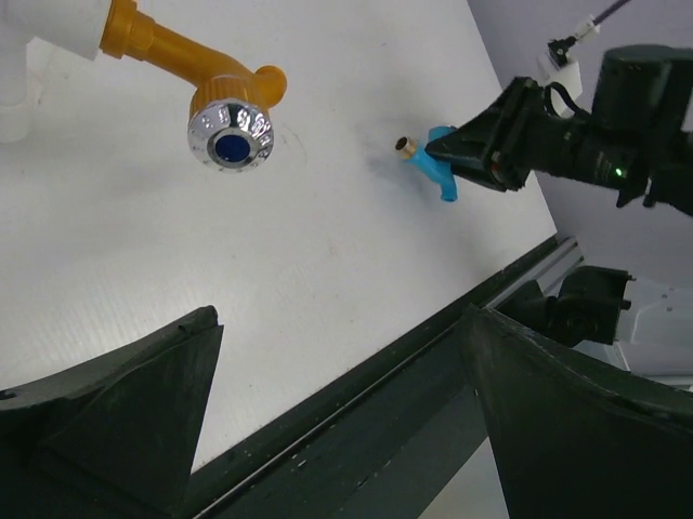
I need the approach-axis distance from the fingertips to the blue faucet near (440, 173). Tell me briefly. 12.1 in forward.
How far do the fingertips need to slide left or right to match up with the blue faucet near (440, 173)? Tell me briefly. Looks like 4.2 in right.
